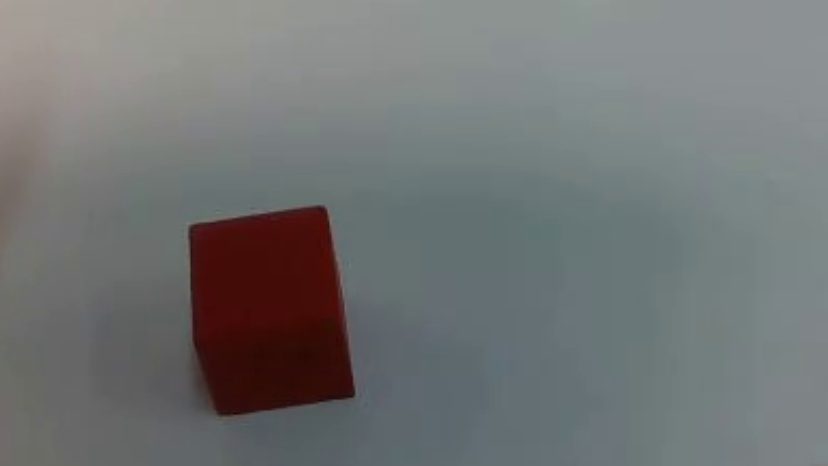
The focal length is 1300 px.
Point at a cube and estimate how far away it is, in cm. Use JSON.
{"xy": [272, 311], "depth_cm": 42.3}
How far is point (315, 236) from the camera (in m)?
0.443
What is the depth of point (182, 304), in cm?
49.2
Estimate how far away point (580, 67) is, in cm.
55.9
